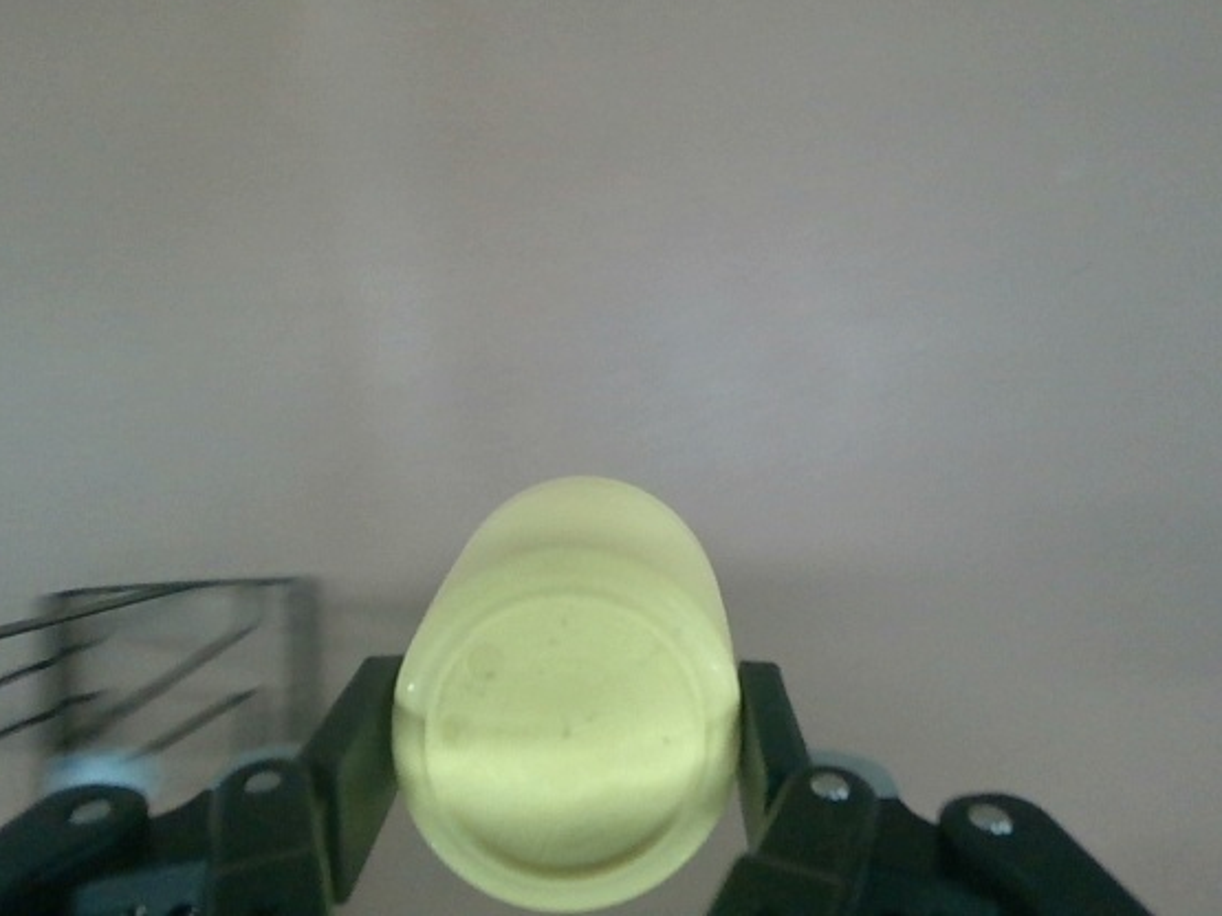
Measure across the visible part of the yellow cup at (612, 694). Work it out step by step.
Actual size ≈ 5.4 cm
Endpoints: (397, 694), (736, 694)
Size in the image = 736 − 397 = 339 px
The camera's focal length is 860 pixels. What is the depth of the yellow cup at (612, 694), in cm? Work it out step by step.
Distance = focal length × actual size ÷ size in the image = 860 × 5.4 ÷ 339 = 13.7 cm
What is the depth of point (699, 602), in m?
0.14
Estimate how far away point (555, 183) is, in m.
0.44
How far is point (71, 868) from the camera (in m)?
0.10
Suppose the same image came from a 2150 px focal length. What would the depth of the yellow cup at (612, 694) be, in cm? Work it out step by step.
Distance = focal length × actual size ÷ size in the image = 2150 × 5.4 ÷ 339 = 34.2 cm
